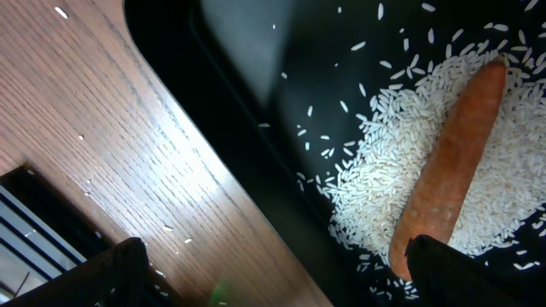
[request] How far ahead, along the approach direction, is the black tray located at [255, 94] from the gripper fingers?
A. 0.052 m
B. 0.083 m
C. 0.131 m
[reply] B
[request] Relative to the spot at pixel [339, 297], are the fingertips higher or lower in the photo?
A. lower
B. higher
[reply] B
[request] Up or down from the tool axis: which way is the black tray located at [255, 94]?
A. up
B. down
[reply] A
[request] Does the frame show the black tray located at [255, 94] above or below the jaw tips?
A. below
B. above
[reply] B
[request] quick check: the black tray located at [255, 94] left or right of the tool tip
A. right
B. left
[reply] B
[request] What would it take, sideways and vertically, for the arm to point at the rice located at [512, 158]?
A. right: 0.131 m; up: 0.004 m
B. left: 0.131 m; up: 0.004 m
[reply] A
